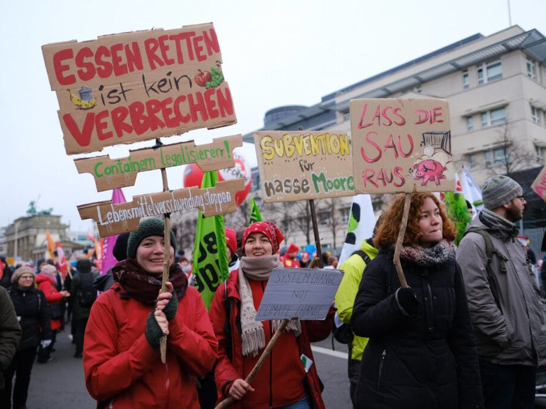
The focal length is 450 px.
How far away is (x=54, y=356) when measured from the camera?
9.39m

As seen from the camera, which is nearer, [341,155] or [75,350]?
[341,155]

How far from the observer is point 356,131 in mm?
2931

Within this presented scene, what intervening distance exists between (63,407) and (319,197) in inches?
201

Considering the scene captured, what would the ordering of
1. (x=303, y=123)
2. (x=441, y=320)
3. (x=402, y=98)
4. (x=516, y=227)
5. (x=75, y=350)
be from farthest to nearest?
(x=303, y=123), (x=75, y=350), (x=516, y=227), (x=402, y=98), (x=441, y=320)

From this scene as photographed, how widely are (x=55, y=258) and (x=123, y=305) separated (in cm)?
1947

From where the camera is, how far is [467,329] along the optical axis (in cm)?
265

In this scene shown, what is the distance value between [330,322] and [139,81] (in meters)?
2.06

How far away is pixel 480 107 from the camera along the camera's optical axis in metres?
37.0

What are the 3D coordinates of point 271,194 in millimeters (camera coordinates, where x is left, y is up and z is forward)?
(12, 63, 2961)

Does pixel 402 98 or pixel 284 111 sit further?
pixel 284 111

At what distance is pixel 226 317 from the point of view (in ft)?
9.84

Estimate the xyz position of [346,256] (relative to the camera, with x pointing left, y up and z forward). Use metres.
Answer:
(-0.83, -0.59, 5.16)

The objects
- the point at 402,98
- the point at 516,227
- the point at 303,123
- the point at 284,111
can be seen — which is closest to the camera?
the point at 402,98

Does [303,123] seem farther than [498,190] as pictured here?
Yes

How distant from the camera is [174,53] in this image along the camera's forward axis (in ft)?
9.20

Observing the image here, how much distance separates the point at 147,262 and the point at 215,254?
191 centimetres

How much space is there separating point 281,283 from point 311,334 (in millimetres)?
687

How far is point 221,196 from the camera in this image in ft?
9.10

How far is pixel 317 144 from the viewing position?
3208mm

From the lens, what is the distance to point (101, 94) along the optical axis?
271 centimetres

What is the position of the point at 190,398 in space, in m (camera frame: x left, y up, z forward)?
(0.46, -1.09, 2.52)

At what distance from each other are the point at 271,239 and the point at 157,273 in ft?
2.91
